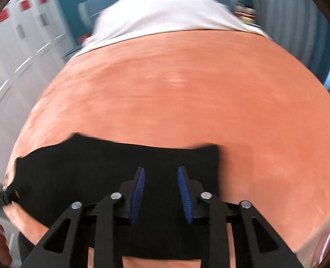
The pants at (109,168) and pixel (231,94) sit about thirty-two centimetres from each other.
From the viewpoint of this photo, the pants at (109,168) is twenty-two centimetres away.
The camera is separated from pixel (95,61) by sixty centimetres.
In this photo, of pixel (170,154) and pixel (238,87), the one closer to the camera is pixel (170,154).
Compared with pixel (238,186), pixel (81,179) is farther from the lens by three centimetres.
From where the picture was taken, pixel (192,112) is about twenty-eight centimetres away.
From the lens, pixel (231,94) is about thirty centimetres away.
